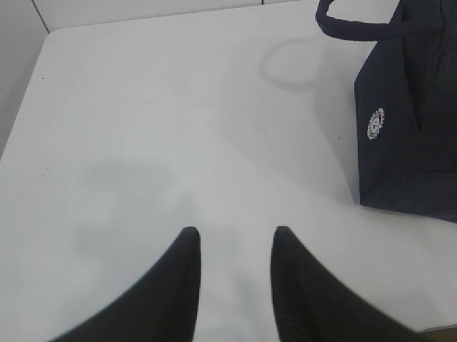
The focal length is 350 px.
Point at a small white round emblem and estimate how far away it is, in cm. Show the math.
Pixel: (376, 121)
Edge pixels: (371, 140), (380, 108)
Span in the image = √((380 - 371)² + (140 - 108)²) = 33 px
Actual span ≈ 3.4 cm
Distance from the camera = focal length · actual span / span in the image = 350 · 3.4 / 33 = 36.1 cm
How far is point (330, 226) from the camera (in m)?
0.38
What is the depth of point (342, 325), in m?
0.07
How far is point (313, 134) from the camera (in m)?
0.46
